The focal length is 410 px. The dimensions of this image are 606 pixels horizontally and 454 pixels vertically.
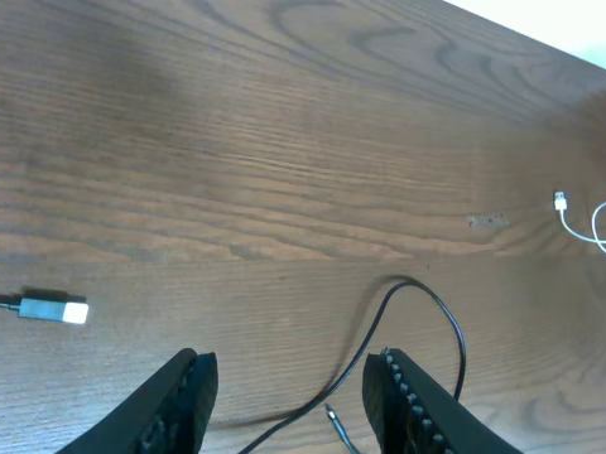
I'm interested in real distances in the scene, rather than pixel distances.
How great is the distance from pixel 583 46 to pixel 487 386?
0.604m

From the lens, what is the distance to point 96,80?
0.311 metres

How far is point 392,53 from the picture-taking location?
0.487 meters

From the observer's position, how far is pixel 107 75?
31.7 cm

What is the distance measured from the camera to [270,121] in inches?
15.19

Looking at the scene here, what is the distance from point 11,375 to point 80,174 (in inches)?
5.57

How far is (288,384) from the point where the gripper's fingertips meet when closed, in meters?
0.276

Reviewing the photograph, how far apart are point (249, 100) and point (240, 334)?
0.210 meters

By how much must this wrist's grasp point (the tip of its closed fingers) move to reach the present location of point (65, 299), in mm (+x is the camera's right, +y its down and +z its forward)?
(-161, 16, 182)

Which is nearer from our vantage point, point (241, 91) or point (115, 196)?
point (115, 196)

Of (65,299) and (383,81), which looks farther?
(383,81)

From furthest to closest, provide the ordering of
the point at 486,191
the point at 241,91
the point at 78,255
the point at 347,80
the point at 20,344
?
the point at 486,191 → the point at 347,80 → the point at 241,91 → the point at 78,255 → the point at 20,344

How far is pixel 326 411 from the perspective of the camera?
14.38 inches

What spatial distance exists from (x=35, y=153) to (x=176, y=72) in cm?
13.0

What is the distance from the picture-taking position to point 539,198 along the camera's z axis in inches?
23.43

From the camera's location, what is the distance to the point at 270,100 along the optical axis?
1.279 ft

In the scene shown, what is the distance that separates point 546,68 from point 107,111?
2.203ft

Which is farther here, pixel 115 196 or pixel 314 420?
pixel 314 420

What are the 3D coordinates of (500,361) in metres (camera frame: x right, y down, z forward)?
(0.237, 0.161, 0.495)

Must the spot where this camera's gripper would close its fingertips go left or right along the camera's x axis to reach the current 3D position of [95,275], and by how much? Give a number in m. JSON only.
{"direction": "left", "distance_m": 0.146}

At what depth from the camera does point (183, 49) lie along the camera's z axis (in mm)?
353

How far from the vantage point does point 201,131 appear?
1.145ft

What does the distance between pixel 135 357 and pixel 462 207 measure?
1.305ft

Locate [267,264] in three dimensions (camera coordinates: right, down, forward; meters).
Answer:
(-0.032, 0.033, 0.359)

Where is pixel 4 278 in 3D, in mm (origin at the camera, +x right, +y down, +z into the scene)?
(-196, 34, 262)

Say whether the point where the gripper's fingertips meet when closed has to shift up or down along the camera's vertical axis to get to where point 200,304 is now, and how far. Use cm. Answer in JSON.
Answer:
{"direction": "down", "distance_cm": 2.8}

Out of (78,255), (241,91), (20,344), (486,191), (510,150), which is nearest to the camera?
(20,344)
